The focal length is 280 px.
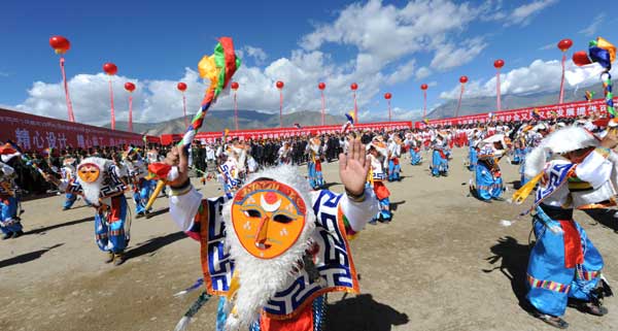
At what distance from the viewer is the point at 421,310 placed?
3.12 meters

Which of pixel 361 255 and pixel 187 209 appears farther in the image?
pixel 361 255

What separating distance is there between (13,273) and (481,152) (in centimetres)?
1033

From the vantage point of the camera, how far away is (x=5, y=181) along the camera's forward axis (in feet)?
21.0

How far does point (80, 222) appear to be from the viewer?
26.2 feet

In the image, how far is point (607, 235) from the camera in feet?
15.8

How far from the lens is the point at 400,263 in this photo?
427cm

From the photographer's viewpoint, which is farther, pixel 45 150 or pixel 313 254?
pixel 45 150

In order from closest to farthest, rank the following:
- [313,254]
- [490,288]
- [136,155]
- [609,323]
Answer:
[313,254]
[609,323]
[490,288]
[136,155]

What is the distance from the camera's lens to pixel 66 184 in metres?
4.87

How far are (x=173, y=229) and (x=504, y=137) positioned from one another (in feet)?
28.4

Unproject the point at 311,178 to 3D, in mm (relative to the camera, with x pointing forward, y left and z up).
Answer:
(11094, -102, -529)

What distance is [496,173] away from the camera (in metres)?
7.56

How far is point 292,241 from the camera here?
1655mm

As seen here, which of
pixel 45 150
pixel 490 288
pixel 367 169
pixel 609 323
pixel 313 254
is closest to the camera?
pixel 367 169

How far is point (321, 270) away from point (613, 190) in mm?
3081

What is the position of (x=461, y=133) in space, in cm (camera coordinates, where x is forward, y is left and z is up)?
(2630, -1432, 299)

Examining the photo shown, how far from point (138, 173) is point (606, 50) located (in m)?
10.9

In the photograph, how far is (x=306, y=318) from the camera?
1.89 m

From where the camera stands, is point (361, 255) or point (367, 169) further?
point (361, 255)

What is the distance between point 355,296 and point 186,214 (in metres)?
2.55

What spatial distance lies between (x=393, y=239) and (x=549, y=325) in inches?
102

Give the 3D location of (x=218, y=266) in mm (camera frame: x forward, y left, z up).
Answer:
(1915, 615, -688)
